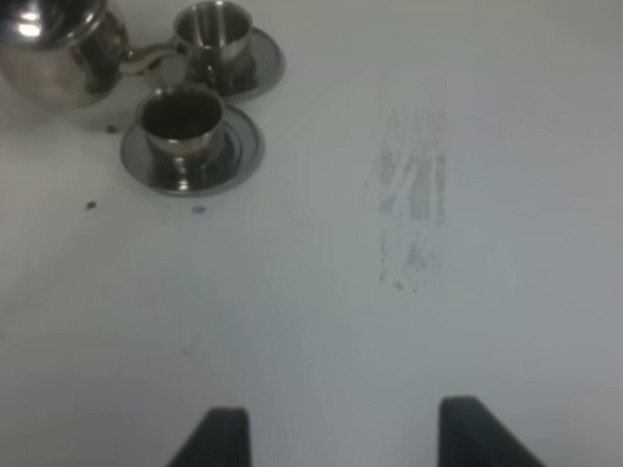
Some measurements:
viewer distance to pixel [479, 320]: 437 millimetres
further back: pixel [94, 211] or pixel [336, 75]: pixel [336, 75]
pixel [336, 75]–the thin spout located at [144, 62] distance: 145 millimetres
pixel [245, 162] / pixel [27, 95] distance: 144 millimetres
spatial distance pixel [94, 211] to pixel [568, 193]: 314 millimetres
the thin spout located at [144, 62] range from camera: 560 millimetres
